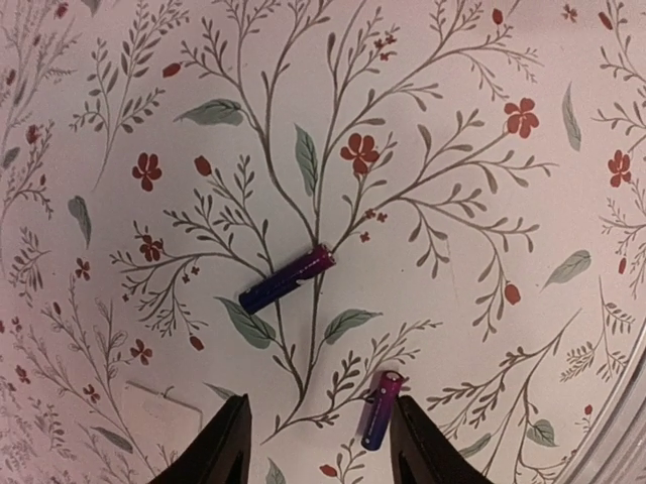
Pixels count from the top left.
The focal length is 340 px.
alignment offset from the tool axis to the thin dark blue cylindrical battery at x=317, y=261:
0.002m left; 0.022m up.
the thin dark blue cylindrical battery at x=317, y=261 along-axis distance ahead of gripper:
0.054m.
